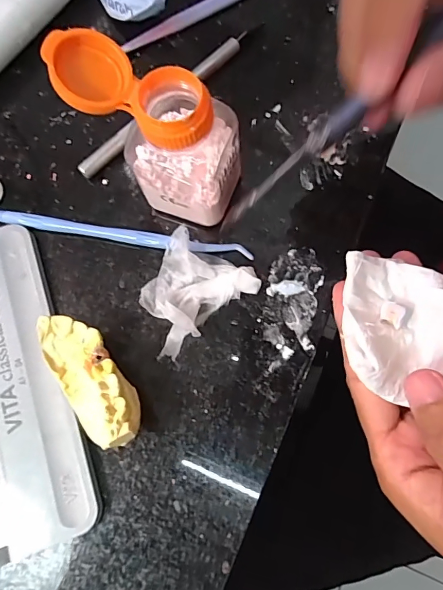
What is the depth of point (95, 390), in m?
0.167
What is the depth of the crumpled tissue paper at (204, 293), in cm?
19.9
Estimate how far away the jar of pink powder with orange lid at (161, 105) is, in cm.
18.1
